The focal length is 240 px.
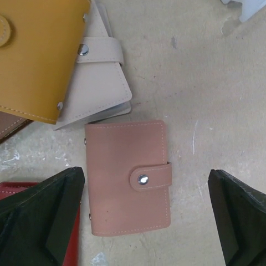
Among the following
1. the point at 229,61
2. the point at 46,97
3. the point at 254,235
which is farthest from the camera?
the point at 229,61

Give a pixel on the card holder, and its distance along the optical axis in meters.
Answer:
[121, 182], 0.218 meters

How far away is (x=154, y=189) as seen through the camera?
221mm

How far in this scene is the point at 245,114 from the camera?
0.247 meters

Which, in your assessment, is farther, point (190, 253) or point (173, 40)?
point (190, 253)

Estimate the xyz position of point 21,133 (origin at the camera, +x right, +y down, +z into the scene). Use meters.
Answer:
(-0.103, 0.000, 0.233)

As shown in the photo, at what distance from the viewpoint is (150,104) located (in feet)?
0.784

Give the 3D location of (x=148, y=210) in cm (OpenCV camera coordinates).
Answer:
(1.5, 7.2, 22.3)

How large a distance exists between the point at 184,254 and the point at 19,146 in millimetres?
203

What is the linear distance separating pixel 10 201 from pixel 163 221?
0.535 feet

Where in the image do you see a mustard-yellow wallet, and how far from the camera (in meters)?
(14, 56), 0.176 meters

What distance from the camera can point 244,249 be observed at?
0.289ft

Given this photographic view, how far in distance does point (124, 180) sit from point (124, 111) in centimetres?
6.6

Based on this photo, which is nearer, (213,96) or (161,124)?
(161,124)

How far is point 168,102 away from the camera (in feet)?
0.787

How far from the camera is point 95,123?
0.238m

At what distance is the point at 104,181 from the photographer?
0.218 m

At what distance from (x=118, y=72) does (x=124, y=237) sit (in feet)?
0.544

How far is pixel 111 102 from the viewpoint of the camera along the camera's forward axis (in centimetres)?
21.1
